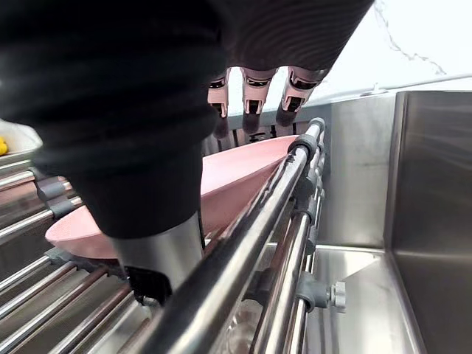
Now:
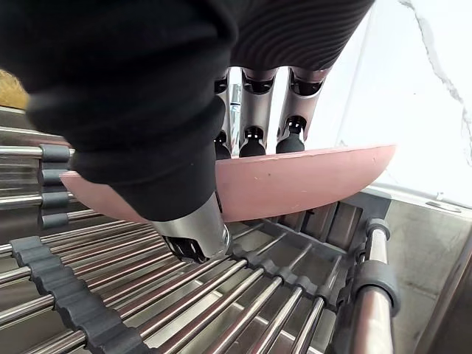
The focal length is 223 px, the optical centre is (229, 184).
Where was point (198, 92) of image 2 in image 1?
on the gripper
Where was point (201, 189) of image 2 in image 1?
on the gripper
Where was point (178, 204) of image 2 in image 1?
on the gripper
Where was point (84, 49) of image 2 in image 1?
on the gripper
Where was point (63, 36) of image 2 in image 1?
on the gripper
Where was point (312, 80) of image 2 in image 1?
on the gripper
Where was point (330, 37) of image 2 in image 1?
on the gripper
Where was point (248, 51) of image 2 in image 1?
on the gripper
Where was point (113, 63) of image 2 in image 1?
on the gripper
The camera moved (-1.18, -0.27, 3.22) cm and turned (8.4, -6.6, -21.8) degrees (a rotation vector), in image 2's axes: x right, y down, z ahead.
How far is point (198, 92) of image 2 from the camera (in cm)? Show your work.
Same point in image 1: it moves with the camera, so can't triangulate
Estimated depth ≈ 4.8 cm
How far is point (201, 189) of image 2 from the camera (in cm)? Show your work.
Same point in image 1: it moves with the camera, so can't triangulate
Estimated depth ≈ 6.5 cm
